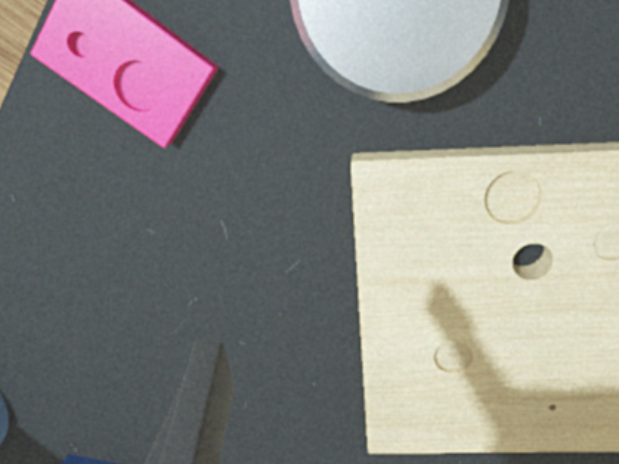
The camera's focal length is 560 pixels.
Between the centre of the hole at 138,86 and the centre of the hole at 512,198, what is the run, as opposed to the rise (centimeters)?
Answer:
18
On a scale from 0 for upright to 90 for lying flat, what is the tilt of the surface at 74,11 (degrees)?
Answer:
90
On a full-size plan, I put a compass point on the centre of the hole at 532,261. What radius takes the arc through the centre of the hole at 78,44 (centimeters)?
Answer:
23
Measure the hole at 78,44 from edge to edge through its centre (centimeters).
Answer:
1
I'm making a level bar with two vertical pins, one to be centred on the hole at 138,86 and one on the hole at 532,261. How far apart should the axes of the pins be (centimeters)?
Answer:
20
